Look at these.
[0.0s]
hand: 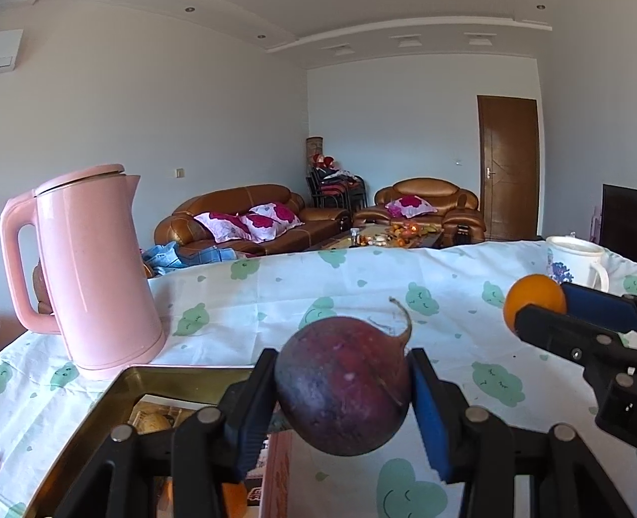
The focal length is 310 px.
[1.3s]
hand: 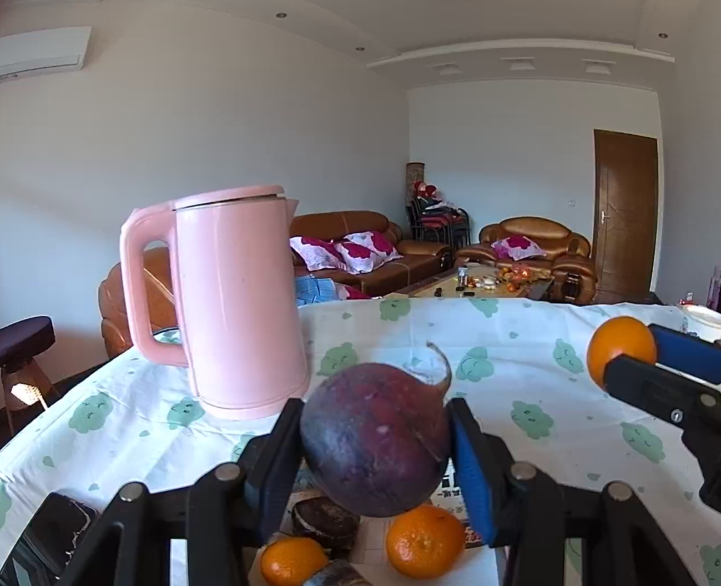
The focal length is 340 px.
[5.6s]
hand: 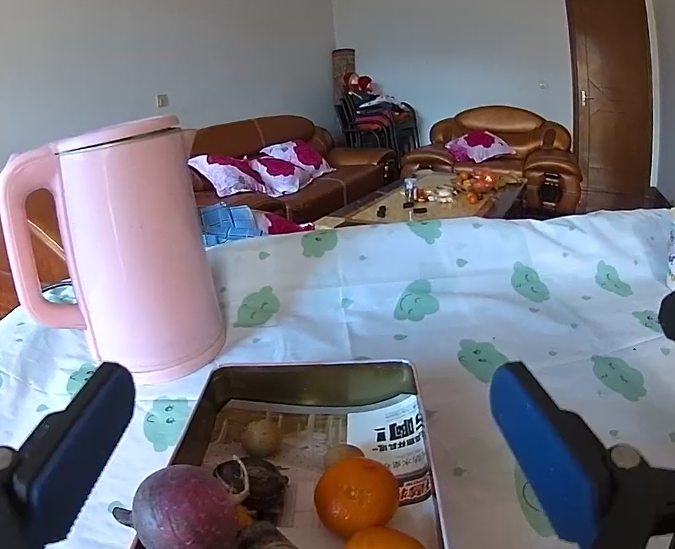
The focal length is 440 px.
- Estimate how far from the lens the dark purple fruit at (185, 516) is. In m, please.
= 0.151
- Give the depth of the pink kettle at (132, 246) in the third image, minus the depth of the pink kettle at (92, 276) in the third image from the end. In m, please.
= 0.065
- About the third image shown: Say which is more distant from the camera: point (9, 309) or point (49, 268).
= point (9, 309)
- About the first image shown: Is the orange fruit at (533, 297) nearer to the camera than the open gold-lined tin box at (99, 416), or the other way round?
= orange fruit
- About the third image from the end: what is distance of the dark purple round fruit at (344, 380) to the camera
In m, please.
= 0.084
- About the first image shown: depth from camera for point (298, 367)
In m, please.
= 0.090
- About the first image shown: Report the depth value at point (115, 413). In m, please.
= 0.186
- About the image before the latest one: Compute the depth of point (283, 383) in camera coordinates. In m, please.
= 0.341
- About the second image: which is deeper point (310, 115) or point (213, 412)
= point (310, 115)
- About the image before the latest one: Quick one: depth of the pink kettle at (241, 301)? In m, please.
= 0.311
